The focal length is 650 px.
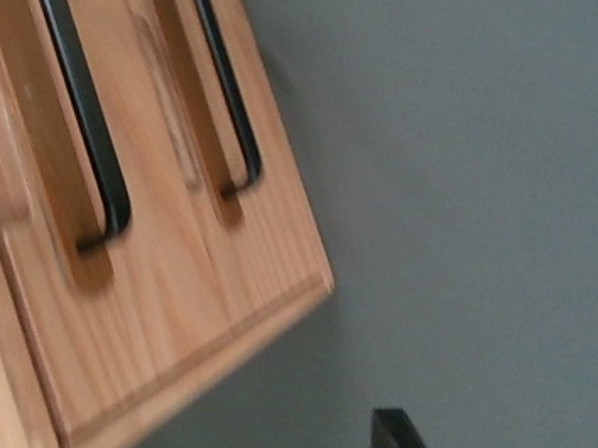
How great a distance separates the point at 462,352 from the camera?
521 millimetres

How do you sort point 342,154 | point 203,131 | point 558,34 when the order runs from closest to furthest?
1. point 203,131
2. point 558,34
3. point 342,154

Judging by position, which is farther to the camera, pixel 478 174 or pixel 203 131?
pixel 478 174

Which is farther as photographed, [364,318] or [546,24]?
[364,318]

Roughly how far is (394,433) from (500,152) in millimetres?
389

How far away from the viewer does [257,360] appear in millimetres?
597

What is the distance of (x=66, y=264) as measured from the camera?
27.9 cm

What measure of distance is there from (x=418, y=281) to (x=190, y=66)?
0.804ft

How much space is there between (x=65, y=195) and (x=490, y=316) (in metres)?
0.34

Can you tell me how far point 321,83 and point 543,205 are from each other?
18.8cm

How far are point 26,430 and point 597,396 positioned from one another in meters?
0.40

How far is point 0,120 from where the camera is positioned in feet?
0.87

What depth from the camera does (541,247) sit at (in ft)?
1.59

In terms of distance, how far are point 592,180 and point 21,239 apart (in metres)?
0.37

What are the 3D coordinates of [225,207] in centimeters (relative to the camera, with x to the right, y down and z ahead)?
(-4.8, -1.1, 41.4)

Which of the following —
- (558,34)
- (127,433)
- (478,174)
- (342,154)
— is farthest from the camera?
(342,154)

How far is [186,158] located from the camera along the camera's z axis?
390 mm

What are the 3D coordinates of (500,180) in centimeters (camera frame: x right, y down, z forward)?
(14.3, -3.2, 48.9)

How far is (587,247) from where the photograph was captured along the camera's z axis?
1.546ft

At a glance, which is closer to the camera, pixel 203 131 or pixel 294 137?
pixel 203 131

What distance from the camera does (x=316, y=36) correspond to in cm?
52.4

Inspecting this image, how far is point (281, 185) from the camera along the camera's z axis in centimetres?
50.4

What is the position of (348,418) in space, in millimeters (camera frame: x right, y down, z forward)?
(40, 165, 570)
